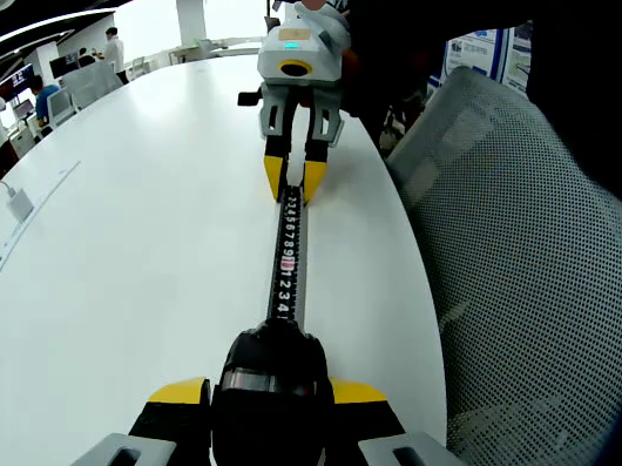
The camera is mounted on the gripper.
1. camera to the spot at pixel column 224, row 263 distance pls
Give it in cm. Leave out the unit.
20.7
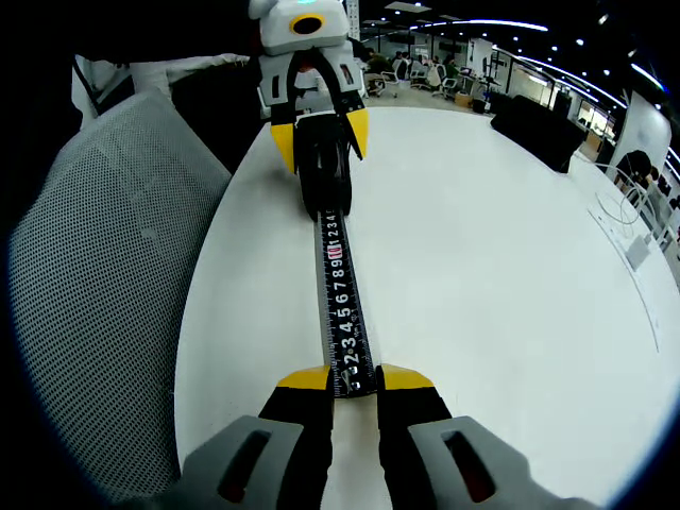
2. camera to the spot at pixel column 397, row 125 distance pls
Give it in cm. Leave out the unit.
37.0
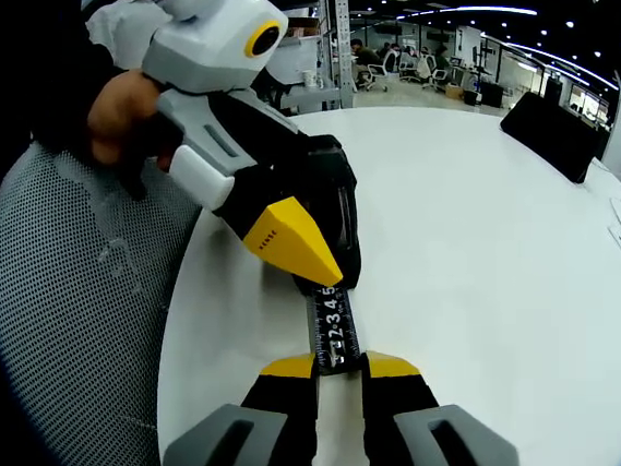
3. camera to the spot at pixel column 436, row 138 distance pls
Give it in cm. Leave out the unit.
30.8
